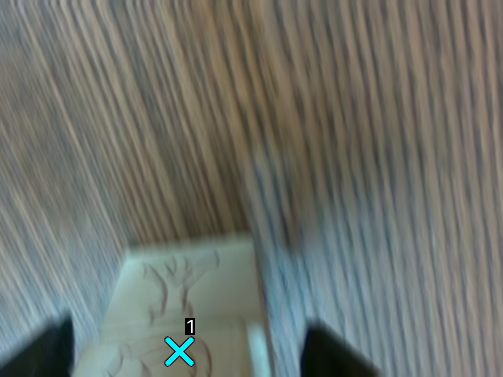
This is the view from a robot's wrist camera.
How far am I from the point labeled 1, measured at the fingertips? 1.7 centimeters.
